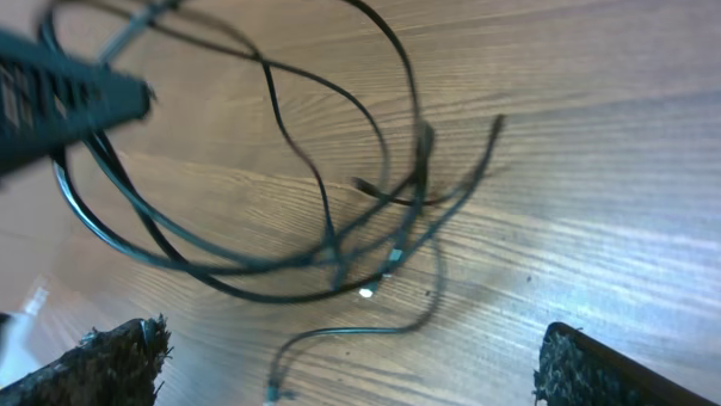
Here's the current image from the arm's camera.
Prompt: What's the camera's distance to the spot at 23,227?
1. 26 cm 2. 16 cm 3. 74 cm 4. 44 cm
Response: 3. 74 cm

Prompt: The spot at 519,129 is how far from the camera?
1. 53 cm 2. 112 cm 3. 77 cm 4. 37 cm
Response: 4. 37 cm

Prompt: Depth comparison between the spot at 207,389 and the spot at 76,287: which is farther?
1. the spot at 207,389 2. the spot at 76,287
Response: 2. the spot at 76,287

Prompt: Distance of the spot at 589,177 from the lens?
1. 19 cm 2. 89 cm 3. 54 cm 4. 32 cm
Response: 4. 32 cm

